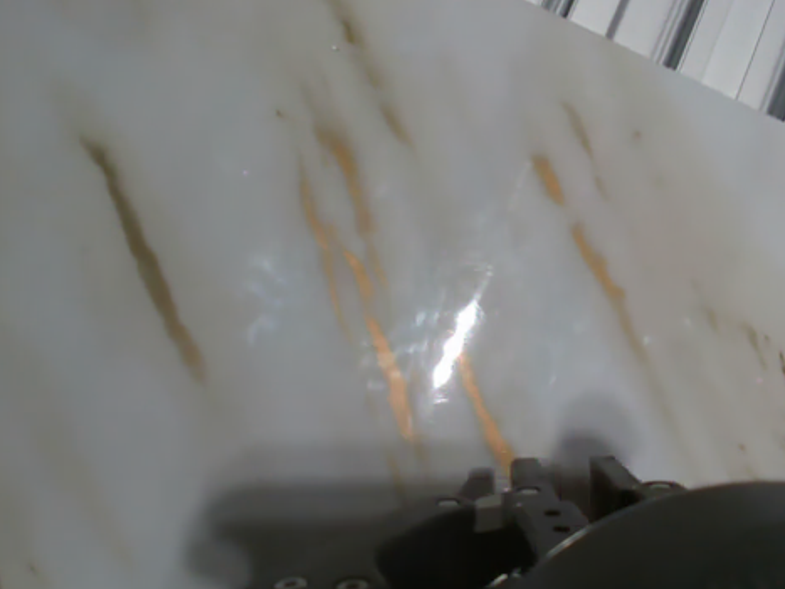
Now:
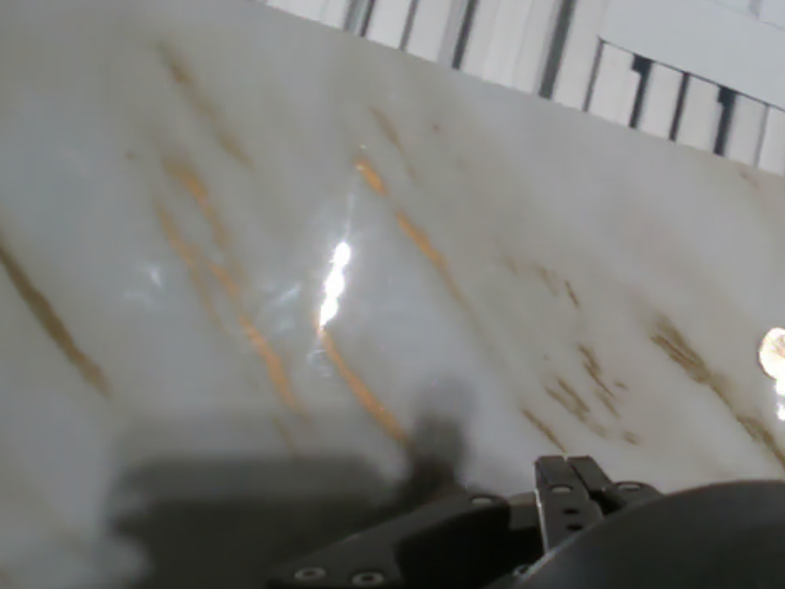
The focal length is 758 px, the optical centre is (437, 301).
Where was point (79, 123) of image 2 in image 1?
[232, 71]
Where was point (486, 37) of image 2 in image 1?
[712, 39]
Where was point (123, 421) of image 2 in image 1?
[212, 418]
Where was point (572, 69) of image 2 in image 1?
out of view
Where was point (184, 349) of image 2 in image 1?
[297, 345]
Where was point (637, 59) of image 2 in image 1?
out of view
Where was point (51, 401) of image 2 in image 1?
[137, 378]
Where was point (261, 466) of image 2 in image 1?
[360, 506]
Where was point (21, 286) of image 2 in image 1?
[132, 241]
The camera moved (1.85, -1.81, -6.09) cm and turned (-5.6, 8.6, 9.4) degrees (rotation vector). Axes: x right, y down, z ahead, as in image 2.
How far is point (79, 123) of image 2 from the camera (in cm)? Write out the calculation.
Same point in image 1: (232, 71)
Lens distortion: small
Corrected for the turn = (232, 71) rotated by (5.6, -8.6, -9.4) degrees = (49, 22)
Disparity in y = 22 - 123 = -101 px
Pixels from centre = 22 - 301 = -279 px
Depth = (focal length * move down - pixels from centre * move ahead) / disparity = (758 * (-1.81) - (-279) * (-6.09)) / (-101) = (-1371.98 - 1699.11) / (-101) = -3071.09 / (-101) = 30.4 cm
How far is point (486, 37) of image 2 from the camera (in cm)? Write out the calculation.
Same point in image 1: (712, 39)
Lens distortion: small
Corrected for the turn = (712, 39) rotated by (5.6, -8.6, -9.4) degrees = (546, -68)
Disparity in y = -68 - 37 = -105 px
Pixels from centre = -68 - 301 = -369 px
Depth = (focal length * move down - pixels from centre * move ahead) / disparity = (758 * (-1.81) - (-369) * (-6.09)) / (-105) = (-1371.98 - 2247.21) / (-105) = -3619.19 / (-105) = 34.5 cm
